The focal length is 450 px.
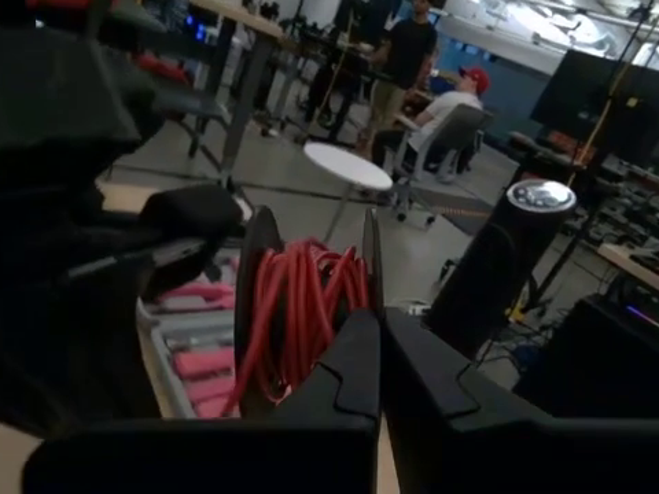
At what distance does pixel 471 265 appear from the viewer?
36.32 inches

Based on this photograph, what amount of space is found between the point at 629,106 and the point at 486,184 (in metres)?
2.735

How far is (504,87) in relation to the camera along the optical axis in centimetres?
481.1

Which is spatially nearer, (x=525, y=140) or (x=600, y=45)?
(x=525, y=140)

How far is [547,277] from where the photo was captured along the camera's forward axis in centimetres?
256.1

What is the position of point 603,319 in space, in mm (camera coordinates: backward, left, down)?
(-1697, -1059, 279)

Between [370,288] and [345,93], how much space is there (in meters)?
4.219

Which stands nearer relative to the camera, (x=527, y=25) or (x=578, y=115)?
(x=578, y=115)

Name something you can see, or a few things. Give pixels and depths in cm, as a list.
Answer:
- spool [298,323]: 11.6 cm

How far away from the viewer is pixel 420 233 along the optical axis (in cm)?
350.4

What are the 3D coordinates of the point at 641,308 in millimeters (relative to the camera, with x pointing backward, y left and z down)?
(-1979, -1412, 277)

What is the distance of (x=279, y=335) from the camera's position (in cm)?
11.9

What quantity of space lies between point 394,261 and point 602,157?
4.203ft

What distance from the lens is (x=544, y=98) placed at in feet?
8.216

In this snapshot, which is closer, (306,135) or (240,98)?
(240,98)

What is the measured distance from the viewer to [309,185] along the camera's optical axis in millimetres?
3423

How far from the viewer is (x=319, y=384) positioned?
0.066 meters

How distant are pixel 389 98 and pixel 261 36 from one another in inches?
65.47
